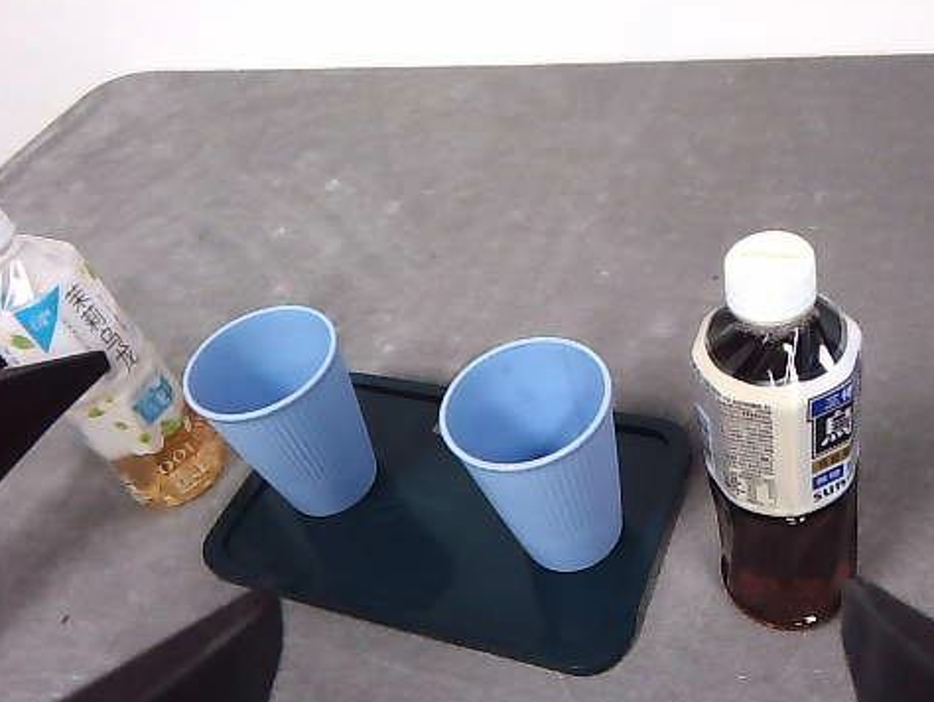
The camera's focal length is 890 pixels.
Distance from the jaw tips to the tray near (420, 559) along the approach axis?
0.326 metres.
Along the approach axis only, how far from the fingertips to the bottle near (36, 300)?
0.335 metres.
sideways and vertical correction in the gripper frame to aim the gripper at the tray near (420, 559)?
Left 0.079 metres, down 0.192 metres.
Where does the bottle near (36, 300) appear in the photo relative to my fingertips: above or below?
Above.
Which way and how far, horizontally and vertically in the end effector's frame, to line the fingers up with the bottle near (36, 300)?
Left 0.266 metres, down 0.046 metres.
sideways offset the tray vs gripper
Left 0.079 metres.
